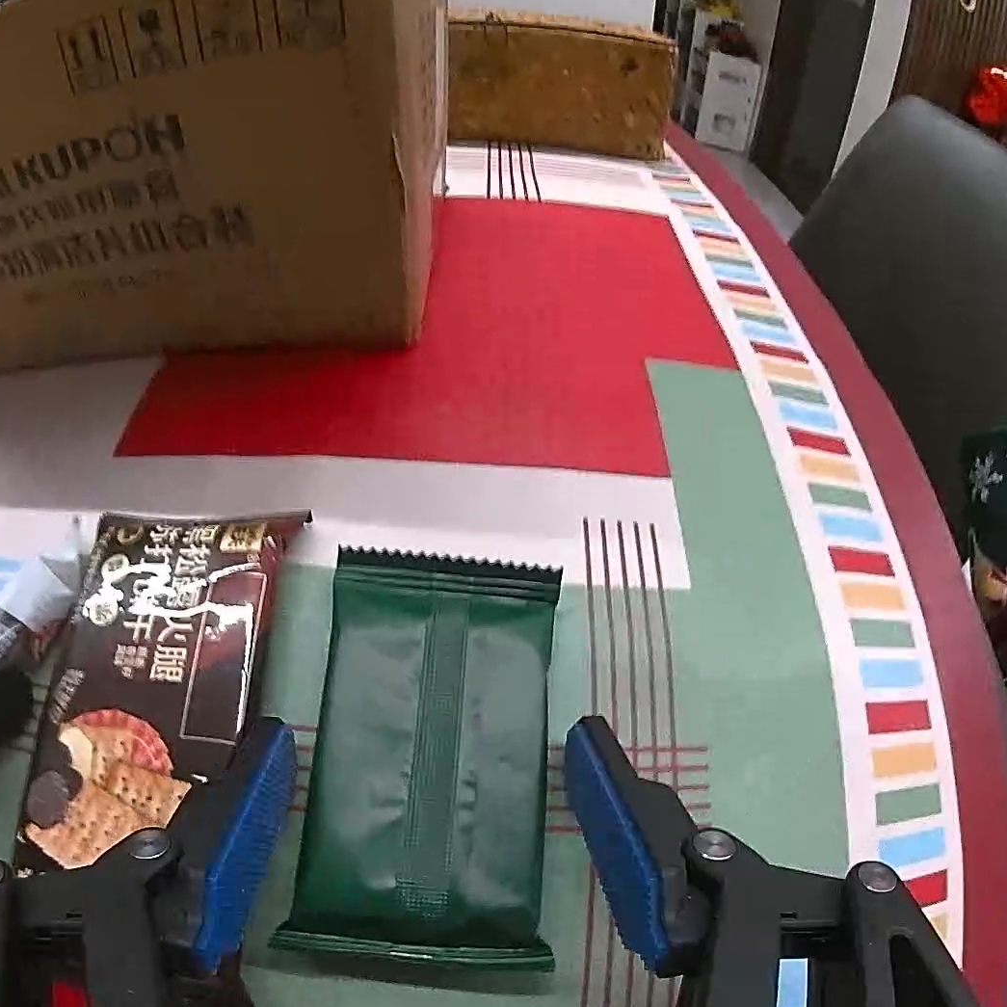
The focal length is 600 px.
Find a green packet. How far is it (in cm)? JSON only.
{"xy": [423, 831], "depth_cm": 10.5}
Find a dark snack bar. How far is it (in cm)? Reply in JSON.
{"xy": [150, 700], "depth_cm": 11.4}
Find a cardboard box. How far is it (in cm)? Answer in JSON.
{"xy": [188, 144], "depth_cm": 12.3}
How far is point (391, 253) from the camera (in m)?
0.157
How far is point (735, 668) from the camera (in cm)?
13.1
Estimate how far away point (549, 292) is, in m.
0.212
